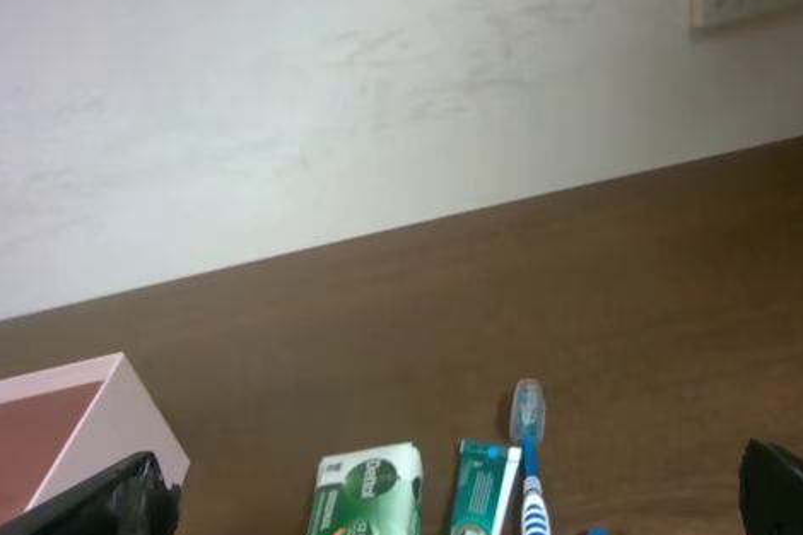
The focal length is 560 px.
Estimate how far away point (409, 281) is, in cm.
51.6
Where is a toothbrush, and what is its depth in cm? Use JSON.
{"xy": [528, 405], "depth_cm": 31.3}
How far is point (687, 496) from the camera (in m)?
0.269
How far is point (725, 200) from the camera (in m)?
0.527
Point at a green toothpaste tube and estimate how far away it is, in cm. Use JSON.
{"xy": [487, 467], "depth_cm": 29.5}
